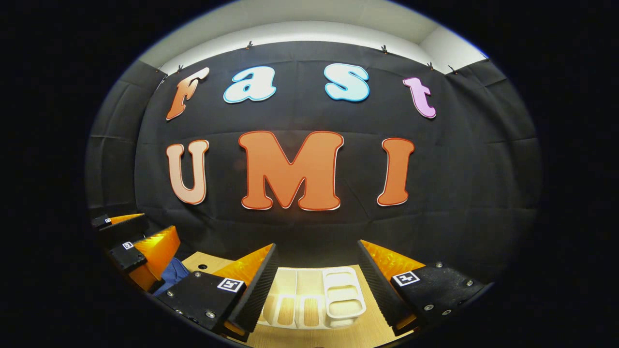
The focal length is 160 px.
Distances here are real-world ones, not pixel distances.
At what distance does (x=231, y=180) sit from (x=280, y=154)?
0.21 m

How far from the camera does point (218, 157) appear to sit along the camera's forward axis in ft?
1.62

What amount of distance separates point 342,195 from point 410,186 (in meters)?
0.32

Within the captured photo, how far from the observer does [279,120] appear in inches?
19.70

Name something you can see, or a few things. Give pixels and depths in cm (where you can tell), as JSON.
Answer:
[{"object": "blue schoolbag", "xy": [175, 272]}, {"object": "white bookshelf", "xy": [314, 293], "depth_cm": 42.2}]

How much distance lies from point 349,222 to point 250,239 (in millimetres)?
422

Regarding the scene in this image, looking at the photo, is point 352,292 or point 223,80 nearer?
point 352,292

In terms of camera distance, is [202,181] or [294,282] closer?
[294,282]

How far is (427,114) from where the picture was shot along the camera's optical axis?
54.4 centimetres

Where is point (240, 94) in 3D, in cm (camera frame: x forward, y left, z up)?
(48.9, 28.1, 38.3)

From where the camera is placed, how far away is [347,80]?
20.13 inches

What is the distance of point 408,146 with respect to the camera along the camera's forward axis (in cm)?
54.1

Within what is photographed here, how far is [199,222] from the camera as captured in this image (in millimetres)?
568

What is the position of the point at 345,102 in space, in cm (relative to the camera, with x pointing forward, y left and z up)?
(51.5, -13.3, 32.6)

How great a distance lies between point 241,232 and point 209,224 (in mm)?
165

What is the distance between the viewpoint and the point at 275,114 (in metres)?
0.50

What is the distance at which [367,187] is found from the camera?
54.6 cm

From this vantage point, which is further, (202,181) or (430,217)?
(430,217)
